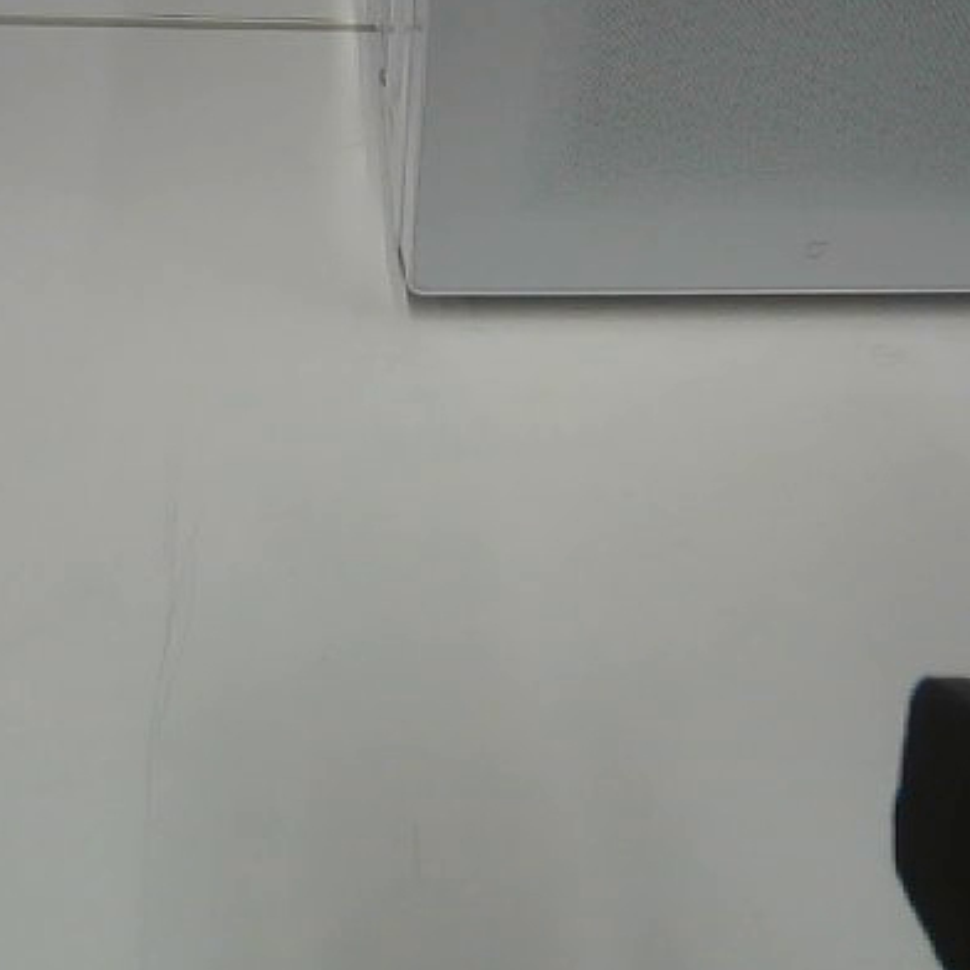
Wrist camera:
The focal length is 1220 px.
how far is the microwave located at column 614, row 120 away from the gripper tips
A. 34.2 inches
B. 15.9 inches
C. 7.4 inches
B
